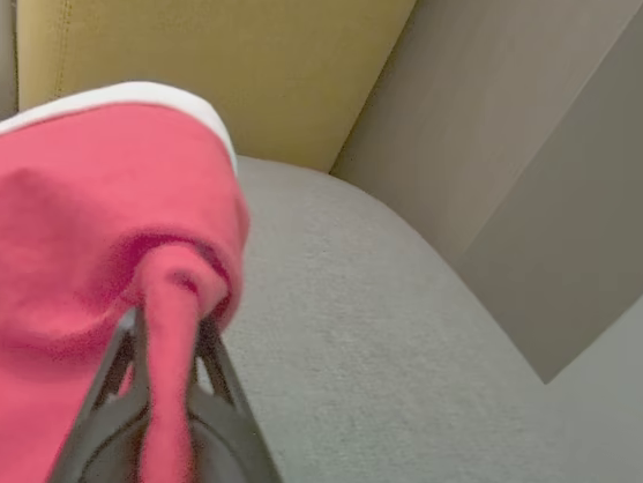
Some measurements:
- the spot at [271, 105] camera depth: 0.495 metres.
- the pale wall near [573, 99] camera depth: 0.441 metres.
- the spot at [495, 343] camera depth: 0.370 metres.
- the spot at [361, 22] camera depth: 0.482 metres.
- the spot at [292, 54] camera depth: 0.473 metres.
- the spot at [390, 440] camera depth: 0.263 metres.
